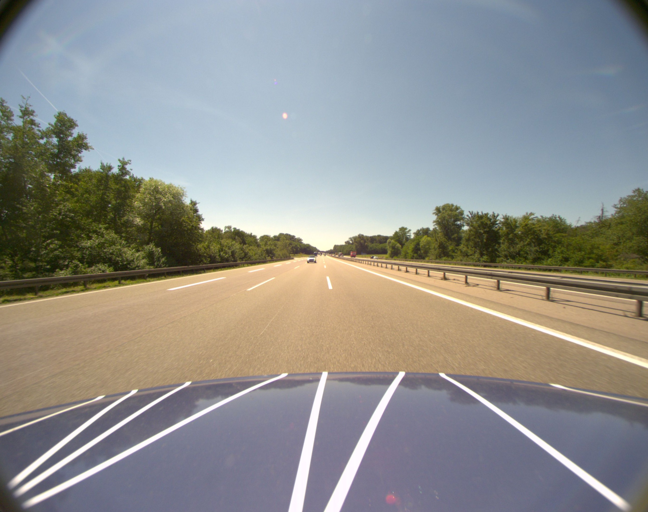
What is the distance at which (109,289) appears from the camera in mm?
12429

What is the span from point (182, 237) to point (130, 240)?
13.3 feet

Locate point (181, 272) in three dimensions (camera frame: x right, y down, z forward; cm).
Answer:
(-1429, 137, 2258)

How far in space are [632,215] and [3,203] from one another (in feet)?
240

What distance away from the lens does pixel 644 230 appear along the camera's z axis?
35986 millimetres

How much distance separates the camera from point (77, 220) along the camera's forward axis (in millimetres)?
15948

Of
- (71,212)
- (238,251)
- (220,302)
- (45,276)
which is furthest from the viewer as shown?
(238,251)

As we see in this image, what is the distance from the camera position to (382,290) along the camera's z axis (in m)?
10.3

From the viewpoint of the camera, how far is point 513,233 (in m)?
35.3

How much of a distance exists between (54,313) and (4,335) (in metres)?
2.32

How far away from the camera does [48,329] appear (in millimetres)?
5420

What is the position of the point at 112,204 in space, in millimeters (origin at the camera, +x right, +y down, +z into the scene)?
(-19416, -4945, 20785)

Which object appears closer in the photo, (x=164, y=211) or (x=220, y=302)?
(x=220, y=302)

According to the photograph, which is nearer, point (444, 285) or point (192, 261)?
point (444, 285)

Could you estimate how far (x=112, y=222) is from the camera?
19.5 m

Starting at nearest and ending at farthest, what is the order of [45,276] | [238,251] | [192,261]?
[45,276]
[192,261]
[238,251]

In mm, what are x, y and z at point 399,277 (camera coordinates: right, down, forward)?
(5208, 1303, 15964)

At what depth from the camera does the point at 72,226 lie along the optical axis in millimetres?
15971

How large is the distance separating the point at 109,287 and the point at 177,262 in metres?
10.5

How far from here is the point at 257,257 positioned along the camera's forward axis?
149 ft

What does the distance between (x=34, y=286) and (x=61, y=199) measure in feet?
28.6

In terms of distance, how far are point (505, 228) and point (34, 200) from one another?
54.0 meters

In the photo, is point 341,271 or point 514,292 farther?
point 341,271
